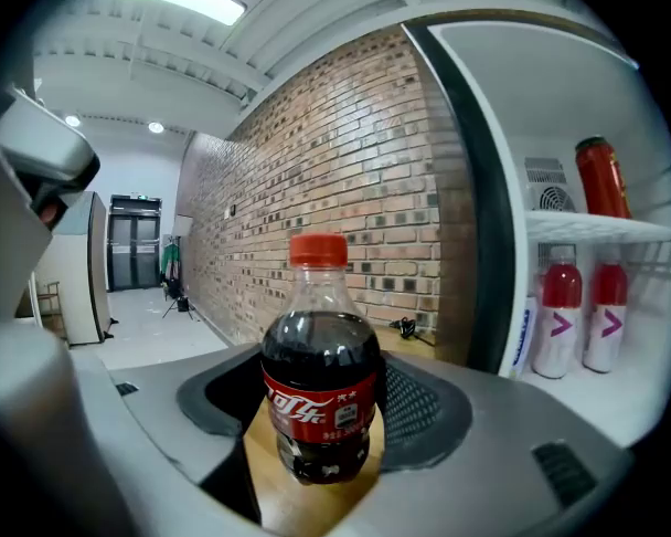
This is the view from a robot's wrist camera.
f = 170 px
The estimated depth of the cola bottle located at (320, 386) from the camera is 7 cm.
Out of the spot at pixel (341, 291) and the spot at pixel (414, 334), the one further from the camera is the spot at pixel (414, 334).
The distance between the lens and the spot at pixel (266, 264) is 104 cm.
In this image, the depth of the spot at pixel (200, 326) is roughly 195 cm.
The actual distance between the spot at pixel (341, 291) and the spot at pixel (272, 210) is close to 106 cm.
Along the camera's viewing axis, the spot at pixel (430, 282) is 53 cm out.
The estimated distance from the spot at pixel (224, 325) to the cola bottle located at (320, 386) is 200 cm.
